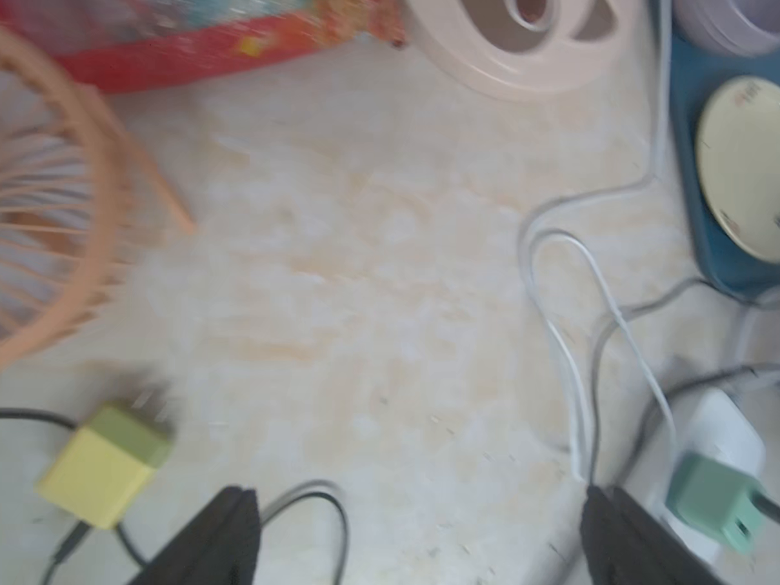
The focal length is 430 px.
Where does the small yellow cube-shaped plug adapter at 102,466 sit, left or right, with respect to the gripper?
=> Left, no doubt.
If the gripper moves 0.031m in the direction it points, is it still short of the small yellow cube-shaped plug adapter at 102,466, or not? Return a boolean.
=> true
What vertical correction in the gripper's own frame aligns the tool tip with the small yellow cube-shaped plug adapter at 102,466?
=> It's 0.095m down in the gripper's frame.
